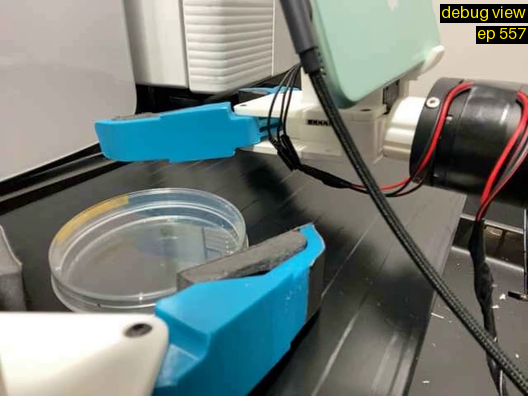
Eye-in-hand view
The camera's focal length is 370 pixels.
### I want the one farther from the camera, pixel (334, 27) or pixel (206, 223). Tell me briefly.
It's pixel (206, 223).

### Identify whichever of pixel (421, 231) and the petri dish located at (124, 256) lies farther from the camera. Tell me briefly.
Pixel (421, 231) is more distant.

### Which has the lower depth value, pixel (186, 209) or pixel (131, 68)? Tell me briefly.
Pixel (186, 209), it seems.

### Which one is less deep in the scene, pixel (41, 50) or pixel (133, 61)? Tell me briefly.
Pixel (41, 50) sits closer.

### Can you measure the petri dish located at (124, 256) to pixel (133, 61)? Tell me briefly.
I'd say 24.7 cm.

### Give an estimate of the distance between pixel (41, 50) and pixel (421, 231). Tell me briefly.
My estimate is 28.6 cm.

